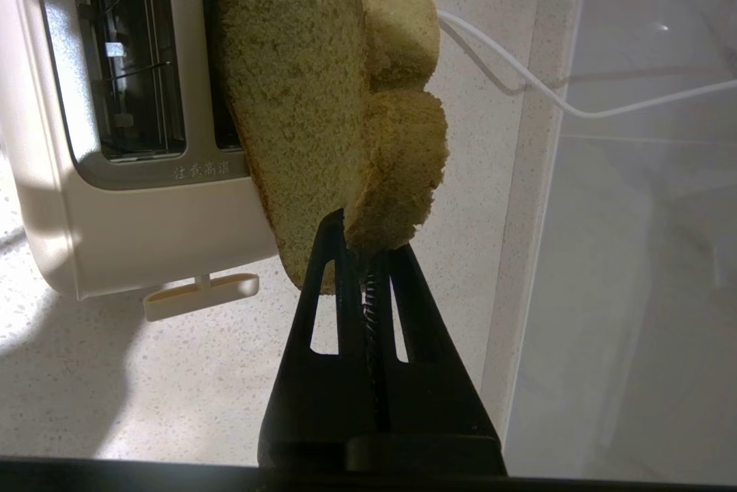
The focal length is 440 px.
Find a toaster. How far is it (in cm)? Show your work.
Position in the image: (141, 206)
Endpoints: (13, 174), (229, 114)
Size in the image = sqrt((229 - 13)^2 + (174 - 114)^2) = 224 px
True size: about 7.9 cm
Distance = focal length * true size / size in the image = 440 * 7.9 / 224 = 15.5 cm
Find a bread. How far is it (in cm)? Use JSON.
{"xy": [321, 159], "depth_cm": 12.2}
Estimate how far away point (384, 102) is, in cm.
8.5
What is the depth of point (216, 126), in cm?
17.3
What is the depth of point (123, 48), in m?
0.145
